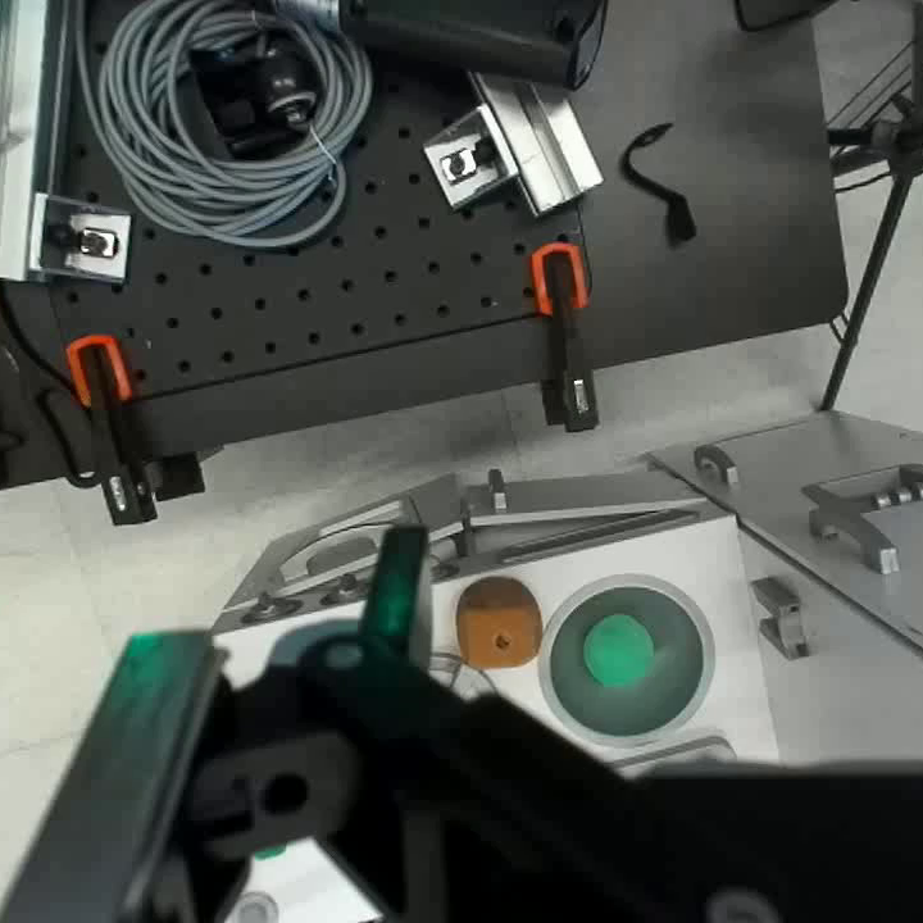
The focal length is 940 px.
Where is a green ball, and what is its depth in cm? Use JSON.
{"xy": [615, 642], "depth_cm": 85.7}
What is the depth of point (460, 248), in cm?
58.0
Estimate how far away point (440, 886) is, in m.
0.098
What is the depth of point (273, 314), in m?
0.576
